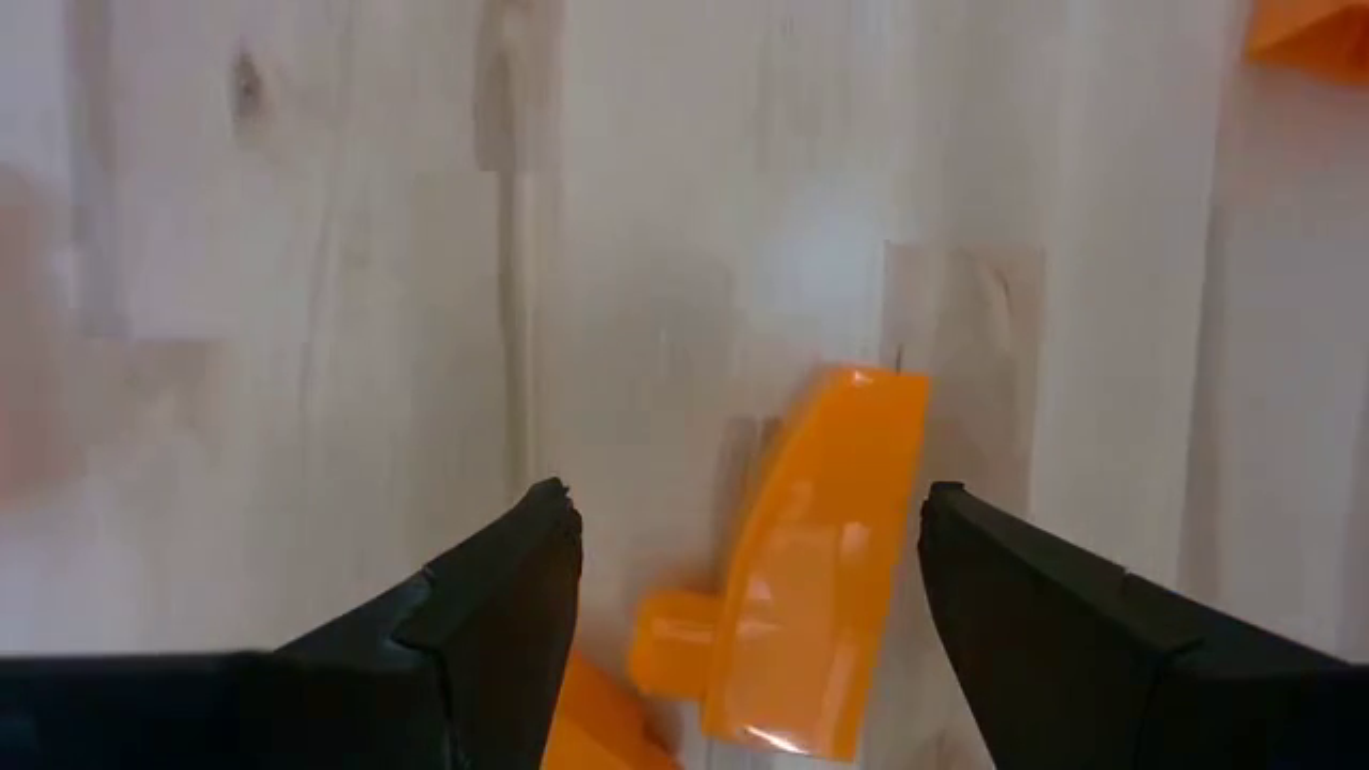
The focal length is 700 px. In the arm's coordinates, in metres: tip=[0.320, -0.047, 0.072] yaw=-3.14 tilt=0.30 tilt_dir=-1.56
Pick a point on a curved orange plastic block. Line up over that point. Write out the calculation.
Curved orange plastic block: at (811, 561)
Going straight down, the gripper lands at: (730, 447)
Error right in the picture ~ 0.018 m
Error up in the picture ~ -0.023 m
Picture right, in the arm's axes = (cos(yaw), sin(yaw)) = (cos(-3.14), sin(-3.14)) = (-1.000, -0.002)
Picture up, in the arm's axes = (-sin(yaw), cos(yaw)) = (0.002, -1.000)
Move = error right * picture right + error up * picture up = 0.018 * (-1.000, -0.002) + (-0.023) * (0.002, -1.000) = (-0.018, 0.023) m
New position = tip + move = (0.320, -0.047) + (-0.018, 0.023) = (0.302, -0.024) m
Distance to move = sqrt((-0.018)**2 + 0.023**2) = 0.029 m
Lined up before moving (within 0.02 m)? 0.029 >= 0.02, so no
